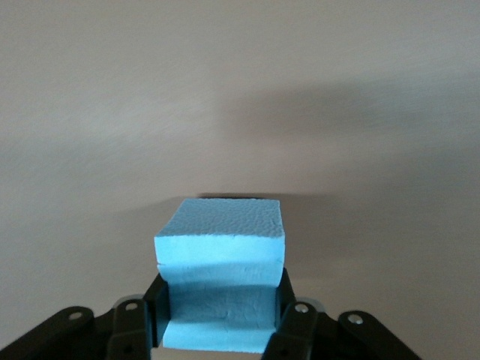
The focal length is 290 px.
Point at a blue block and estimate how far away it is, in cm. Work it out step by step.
Position in the image: (220, 247)
Edges: (162, 275), (280, 275)
Span in the image = 280 - 162 = 118 px
Real span ~ 5.4 cm
Depth = focal length * real span / span in the image = 290 * 5.4 / 118 = 13.3 cm
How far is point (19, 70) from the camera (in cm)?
18.4
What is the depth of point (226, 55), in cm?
17.6
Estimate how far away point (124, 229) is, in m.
0.202
